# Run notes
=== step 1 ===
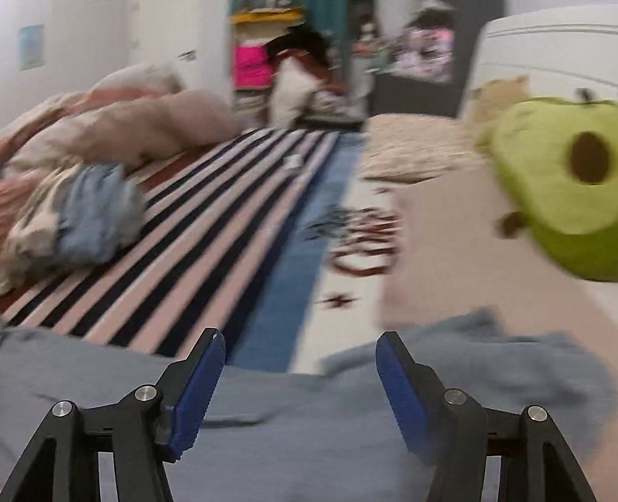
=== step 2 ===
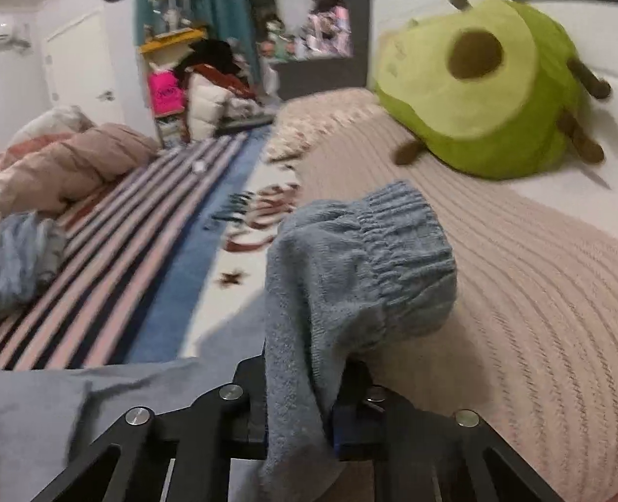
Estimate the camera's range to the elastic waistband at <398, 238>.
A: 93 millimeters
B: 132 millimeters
A
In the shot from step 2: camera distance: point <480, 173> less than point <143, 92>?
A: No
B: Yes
B
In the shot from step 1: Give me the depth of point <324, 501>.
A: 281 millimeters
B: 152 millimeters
B
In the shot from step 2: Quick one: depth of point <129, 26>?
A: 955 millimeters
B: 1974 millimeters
B
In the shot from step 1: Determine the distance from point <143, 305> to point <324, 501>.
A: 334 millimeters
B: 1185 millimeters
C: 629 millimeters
A
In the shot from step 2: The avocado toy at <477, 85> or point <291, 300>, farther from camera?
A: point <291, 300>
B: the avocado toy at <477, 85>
B
